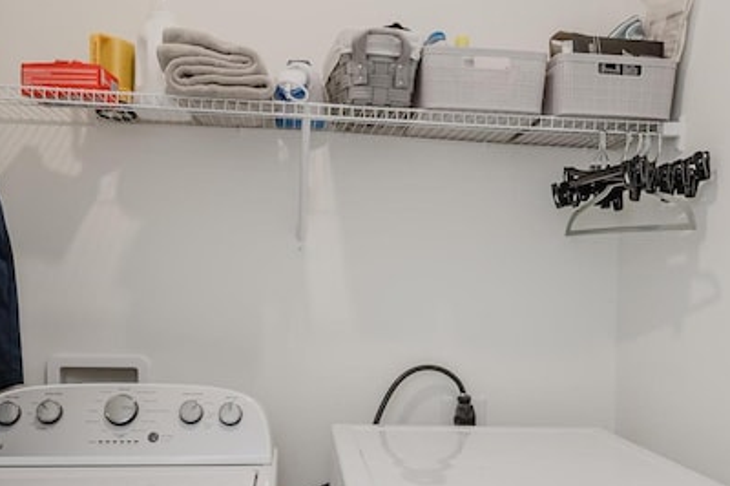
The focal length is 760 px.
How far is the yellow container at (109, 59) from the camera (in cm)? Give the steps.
Endpoints: (118, 37), (118, 90)
Real span ≈ 12.1 cm
Span in pixels = 90 − 37 = 53 px
Depth = focal length × real span ÷ span in pixels = 760 × 12.1 ÷ 53 = 173.5 cm
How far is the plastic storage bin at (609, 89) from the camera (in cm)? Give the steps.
Endpoints: (546, 84), (674, 90)
Real span ≈ 28.7 cm
Span in pixels = √((674 − 546)² + (90 − 84)²) = 128 px
Depth = focal length × real span ÷ span in pixels = 760 × 28.7 ÷ 128 = 170.4 cm
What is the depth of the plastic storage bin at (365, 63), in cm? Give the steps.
Endpoints: (328, 68), (418, 67)
Real span ≈ 19.3 cm
Span in pixels = √((418 − 328)² + (68 − 67)²) = 90 px
Depth = focal length × real span ÷ span in pixels = 760 × 19.3 ÷ 90 = 163.0 cm
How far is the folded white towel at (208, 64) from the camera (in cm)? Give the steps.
Endpoints: (157, 62), (266, 68)
Real span ≈ 23.1 cm
Span in pixels = √((266 − 157)² + (68 − 62)²) = 109 px
Depth = focal length × real span ÷ span in pixels = 760 × 23.1 ÷ 109 = 161.1 cm
